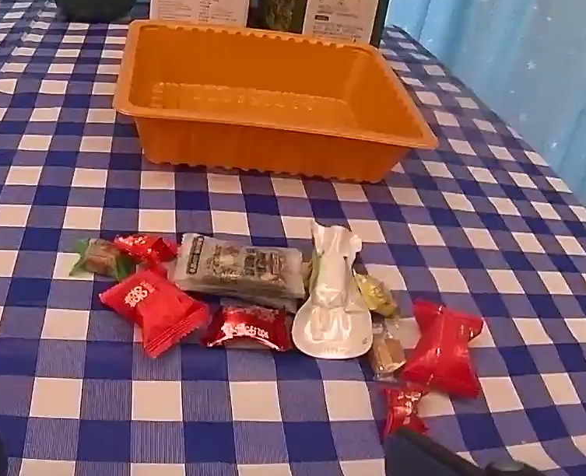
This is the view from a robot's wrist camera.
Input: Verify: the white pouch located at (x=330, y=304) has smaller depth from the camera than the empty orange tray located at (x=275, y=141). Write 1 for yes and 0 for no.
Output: 1
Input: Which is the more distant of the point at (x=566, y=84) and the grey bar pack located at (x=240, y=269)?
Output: The point at (x=566, y=84).
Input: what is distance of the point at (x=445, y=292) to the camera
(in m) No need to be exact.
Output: 0.44 m.
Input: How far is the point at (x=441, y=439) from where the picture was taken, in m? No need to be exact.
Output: 0.33 m.
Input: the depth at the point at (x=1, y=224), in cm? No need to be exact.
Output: 39 cm.
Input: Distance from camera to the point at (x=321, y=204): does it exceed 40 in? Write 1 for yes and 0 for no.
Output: 0
